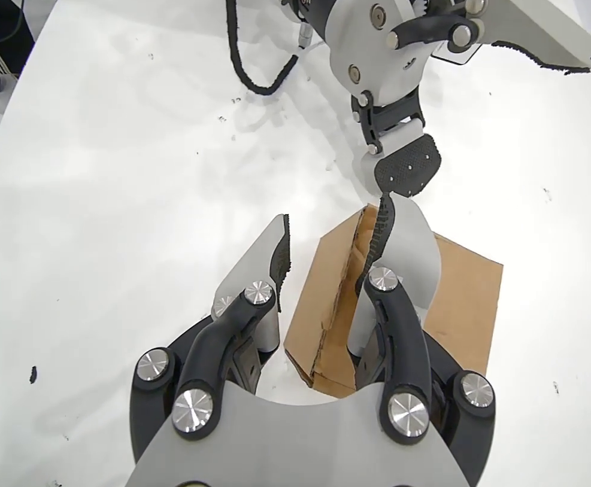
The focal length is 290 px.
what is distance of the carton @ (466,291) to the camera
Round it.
0.14 m
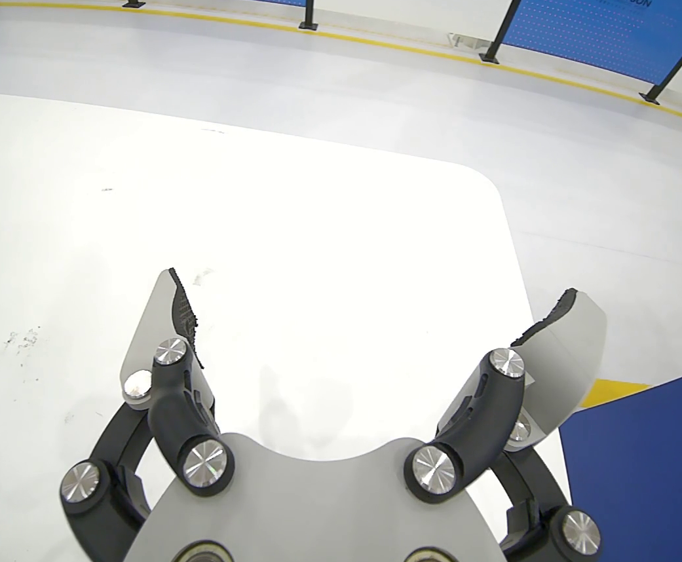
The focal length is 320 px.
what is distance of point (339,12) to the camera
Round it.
1.97 m
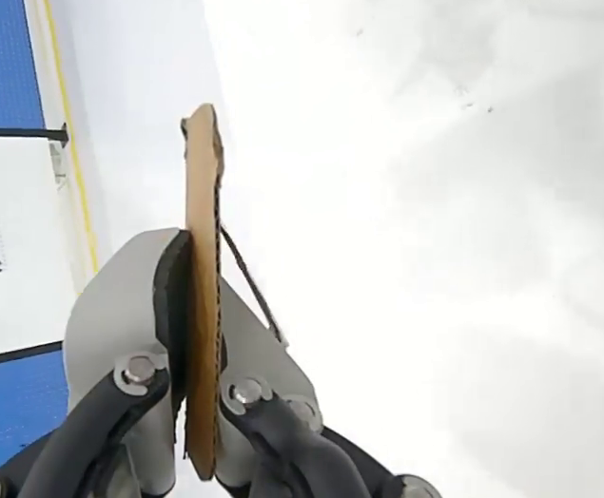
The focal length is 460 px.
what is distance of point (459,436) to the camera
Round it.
0.48 m
